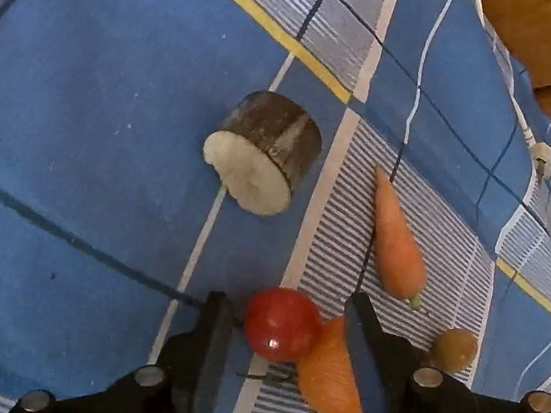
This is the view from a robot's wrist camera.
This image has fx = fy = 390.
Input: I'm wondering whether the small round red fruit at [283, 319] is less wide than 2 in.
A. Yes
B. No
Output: A.
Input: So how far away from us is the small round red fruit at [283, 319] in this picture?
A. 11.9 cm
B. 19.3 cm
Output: A.
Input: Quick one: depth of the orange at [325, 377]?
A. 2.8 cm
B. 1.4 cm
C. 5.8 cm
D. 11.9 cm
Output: D.
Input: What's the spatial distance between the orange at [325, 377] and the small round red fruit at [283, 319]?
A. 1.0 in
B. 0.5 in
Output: A.
